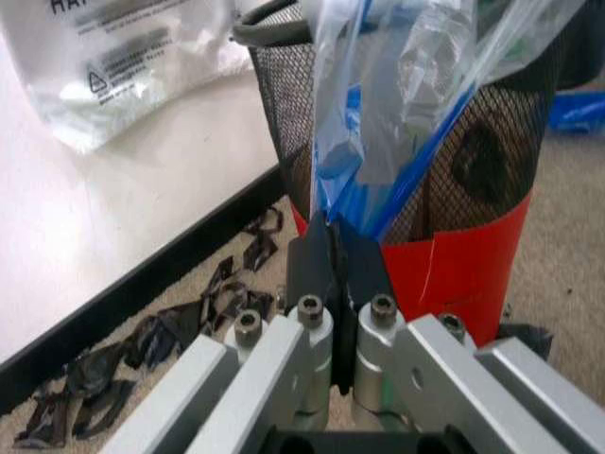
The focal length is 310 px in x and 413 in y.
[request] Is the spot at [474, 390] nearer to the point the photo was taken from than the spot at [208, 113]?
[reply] yep
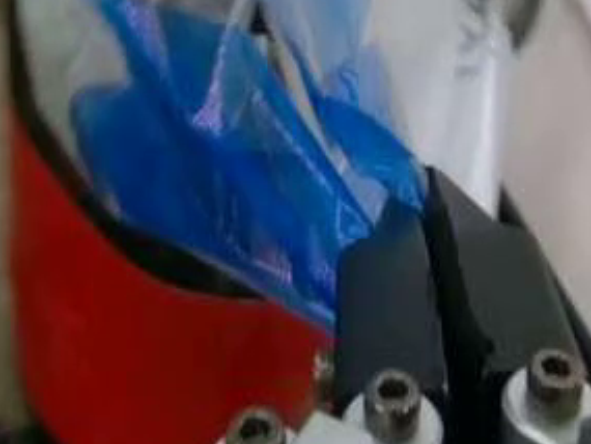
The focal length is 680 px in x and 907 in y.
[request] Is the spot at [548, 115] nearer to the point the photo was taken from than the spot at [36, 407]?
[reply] nope
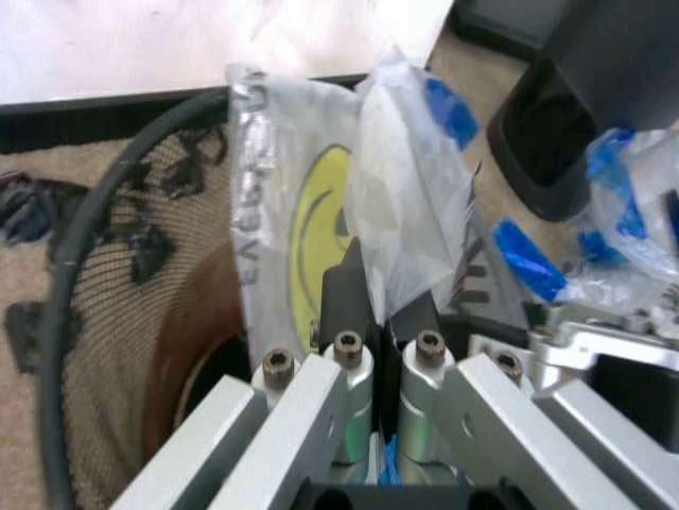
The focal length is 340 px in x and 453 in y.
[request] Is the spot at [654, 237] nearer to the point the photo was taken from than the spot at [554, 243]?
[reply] yep
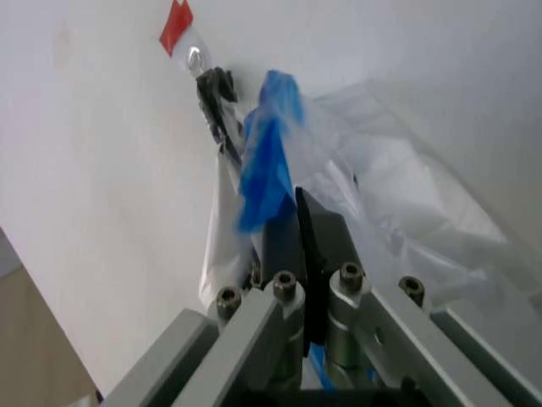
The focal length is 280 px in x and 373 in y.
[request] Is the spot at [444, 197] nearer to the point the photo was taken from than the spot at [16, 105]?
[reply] yep
